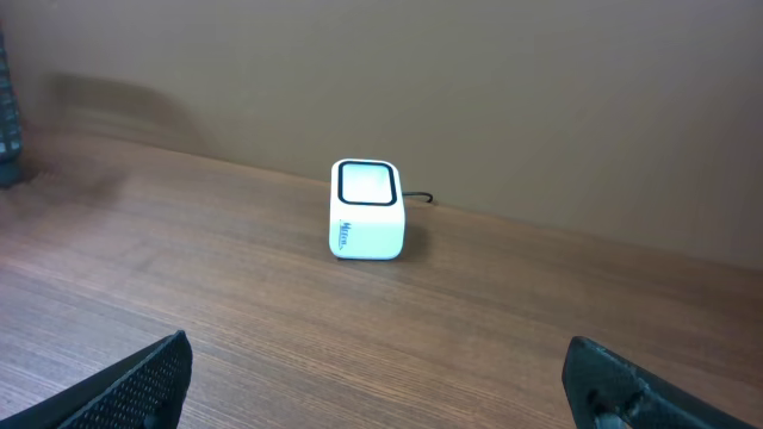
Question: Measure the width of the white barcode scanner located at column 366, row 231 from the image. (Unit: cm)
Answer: 8.7

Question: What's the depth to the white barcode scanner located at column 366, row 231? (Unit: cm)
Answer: 45.6

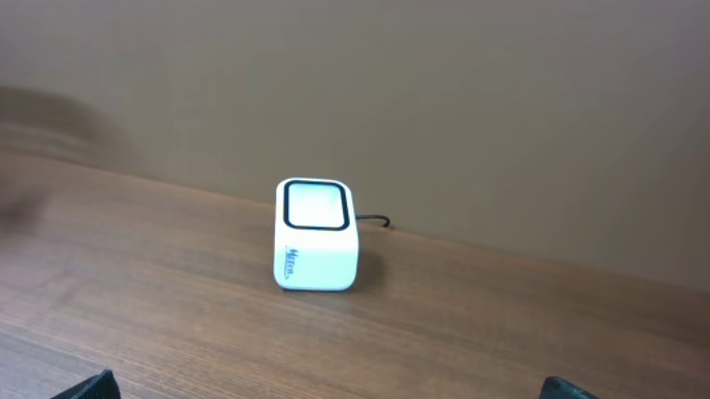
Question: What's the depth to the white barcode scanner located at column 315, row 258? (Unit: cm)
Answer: 45.5

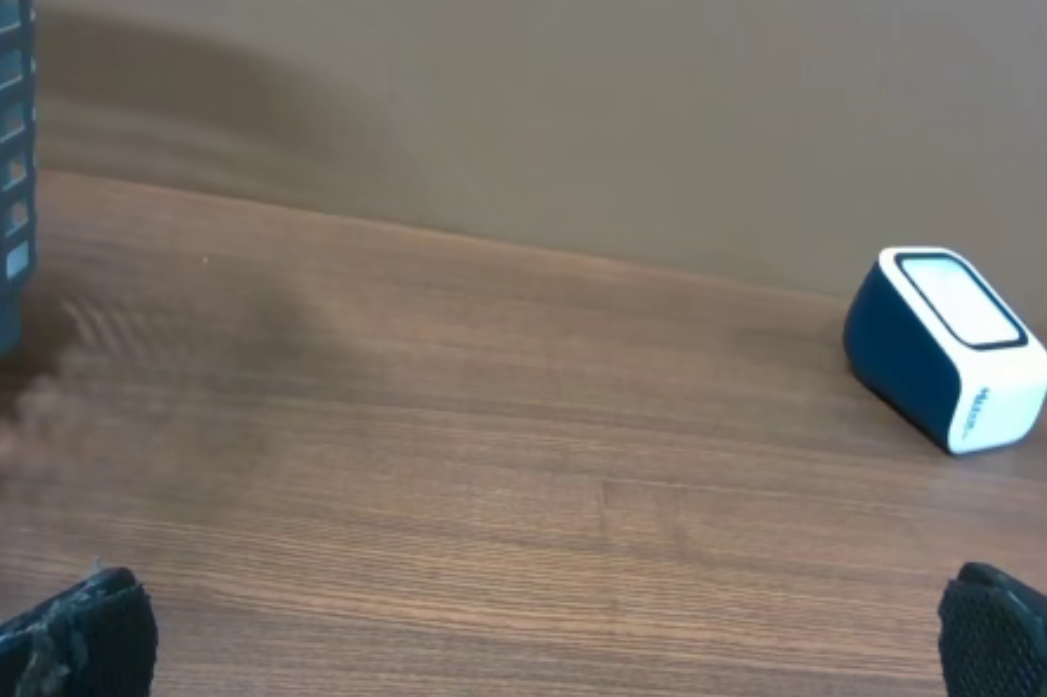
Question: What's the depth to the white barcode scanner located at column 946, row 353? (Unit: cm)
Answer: 45.3

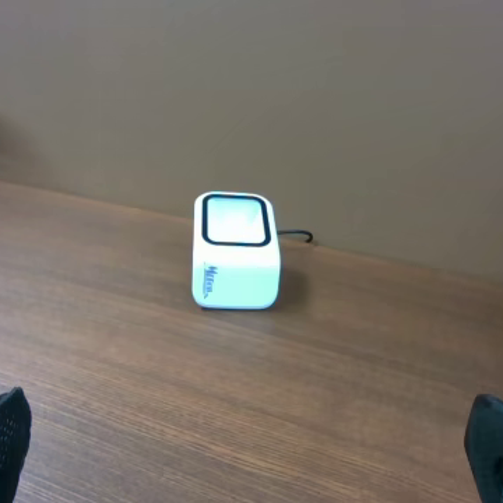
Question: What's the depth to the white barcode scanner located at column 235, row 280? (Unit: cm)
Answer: 45.8

